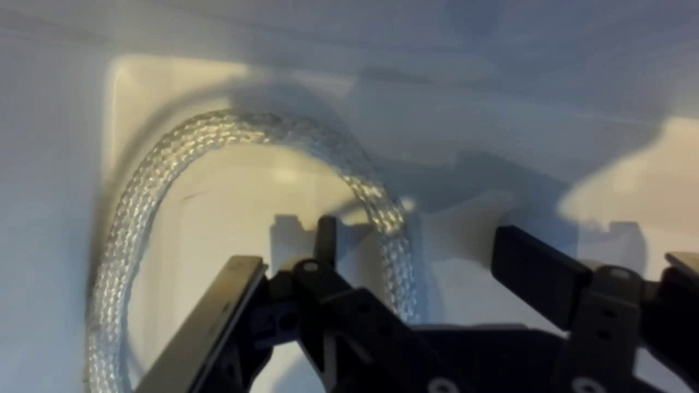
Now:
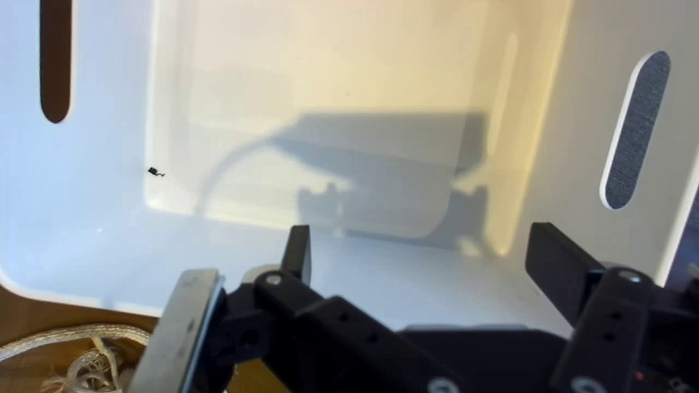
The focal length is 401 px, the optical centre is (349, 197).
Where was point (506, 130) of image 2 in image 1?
out of view
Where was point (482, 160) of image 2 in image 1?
out of view
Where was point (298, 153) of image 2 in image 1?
out of view
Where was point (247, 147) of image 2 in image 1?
out of view
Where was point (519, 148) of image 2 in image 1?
out of view
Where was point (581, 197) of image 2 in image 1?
out of view
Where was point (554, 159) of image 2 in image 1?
out of view
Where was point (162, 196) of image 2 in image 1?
out of view
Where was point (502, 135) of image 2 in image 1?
out of view
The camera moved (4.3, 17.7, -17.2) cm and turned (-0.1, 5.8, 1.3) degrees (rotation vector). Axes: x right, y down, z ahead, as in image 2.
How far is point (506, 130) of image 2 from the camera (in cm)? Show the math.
In image 1: out of view, so can't triangulate
Depth: about 36.4 cm
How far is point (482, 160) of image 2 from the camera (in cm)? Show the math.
In image 1: out of view, so can't triangulate
Depth: about 37.1 cm
